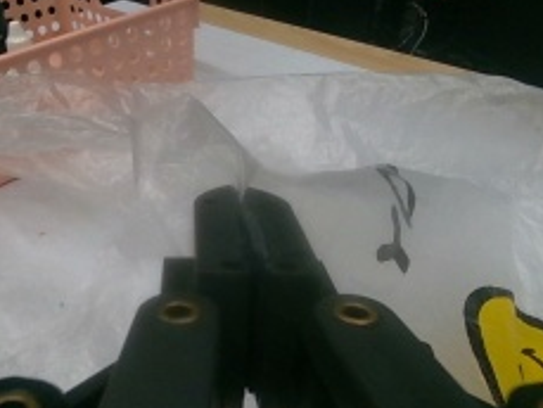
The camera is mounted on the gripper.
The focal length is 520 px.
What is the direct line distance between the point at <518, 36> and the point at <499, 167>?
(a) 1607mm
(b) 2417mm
a
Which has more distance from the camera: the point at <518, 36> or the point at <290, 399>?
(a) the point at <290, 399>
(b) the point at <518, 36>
b
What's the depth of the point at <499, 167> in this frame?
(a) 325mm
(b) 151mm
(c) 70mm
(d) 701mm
a
